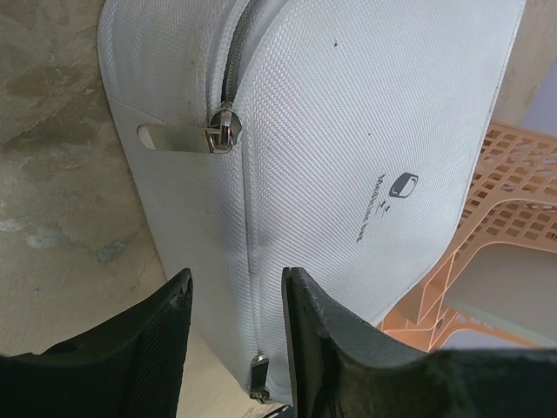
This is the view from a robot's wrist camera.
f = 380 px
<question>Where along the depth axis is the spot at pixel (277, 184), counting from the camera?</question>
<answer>About 14.8 centimetres</answer>
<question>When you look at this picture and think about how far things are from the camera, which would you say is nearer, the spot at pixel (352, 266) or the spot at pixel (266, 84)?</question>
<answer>The spot at pixel (266, 84)</answer>
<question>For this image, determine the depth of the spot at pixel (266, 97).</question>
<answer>About 12.4 centimetres</answer>
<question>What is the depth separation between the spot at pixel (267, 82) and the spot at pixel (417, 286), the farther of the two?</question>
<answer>About 28.2 centimetres</answer>
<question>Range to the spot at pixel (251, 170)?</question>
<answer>About 13.6 centimetres</answer>
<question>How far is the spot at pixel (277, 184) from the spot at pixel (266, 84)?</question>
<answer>About 4.1 centimetres</answer>
